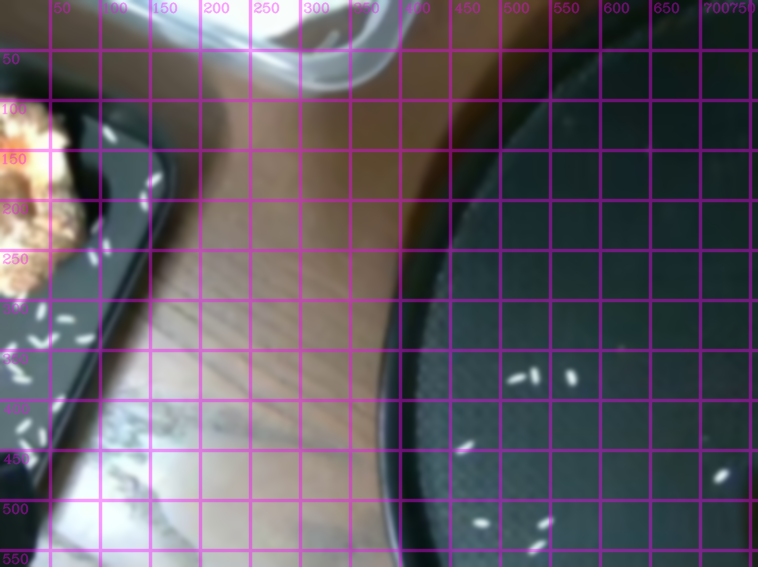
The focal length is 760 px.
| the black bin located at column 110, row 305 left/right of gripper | Left |
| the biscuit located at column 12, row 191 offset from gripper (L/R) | Left by 4.9in |
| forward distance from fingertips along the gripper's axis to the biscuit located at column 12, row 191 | 6.1in |
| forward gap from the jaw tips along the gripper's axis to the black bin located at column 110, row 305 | 5.9in |
